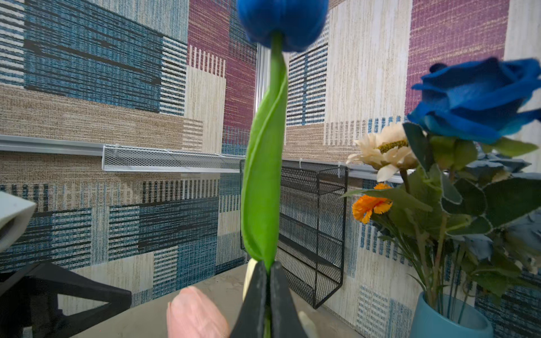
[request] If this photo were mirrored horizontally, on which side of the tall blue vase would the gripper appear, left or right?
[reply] right
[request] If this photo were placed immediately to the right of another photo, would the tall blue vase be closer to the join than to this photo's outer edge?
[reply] no
